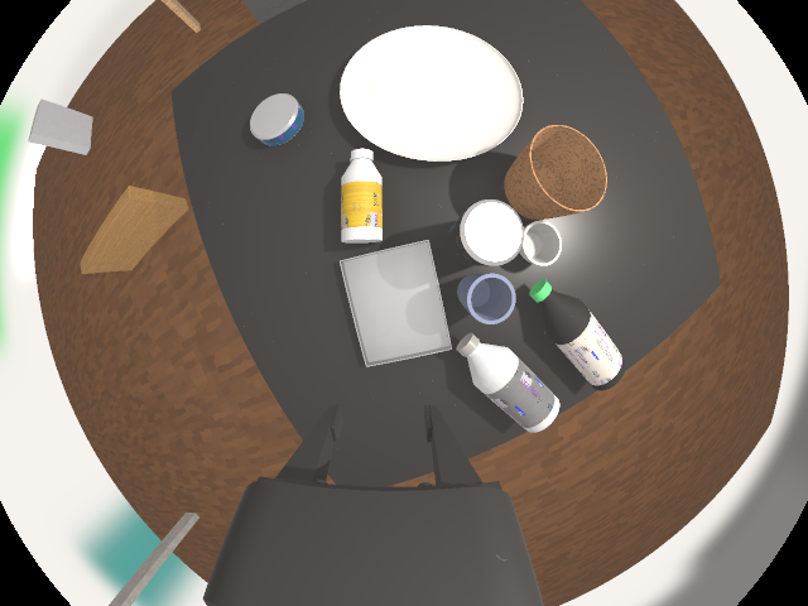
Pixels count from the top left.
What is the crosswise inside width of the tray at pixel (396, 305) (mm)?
119 mm.

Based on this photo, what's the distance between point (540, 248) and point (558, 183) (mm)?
106 mm.

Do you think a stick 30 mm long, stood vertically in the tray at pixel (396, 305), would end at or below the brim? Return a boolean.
False

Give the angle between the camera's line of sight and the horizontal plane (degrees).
82°.

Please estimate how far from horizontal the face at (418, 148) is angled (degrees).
24°.

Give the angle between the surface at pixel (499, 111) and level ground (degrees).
21°.

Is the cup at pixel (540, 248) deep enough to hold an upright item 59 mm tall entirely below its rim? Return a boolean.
False

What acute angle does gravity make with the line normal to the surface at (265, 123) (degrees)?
0°.

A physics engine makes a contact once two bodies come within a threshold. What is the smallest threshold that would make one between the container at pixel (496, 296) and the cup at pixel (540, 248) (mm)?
51 mm.

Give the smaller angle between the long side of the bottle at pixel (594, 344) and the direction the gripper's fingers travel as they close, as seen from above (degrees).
42°.

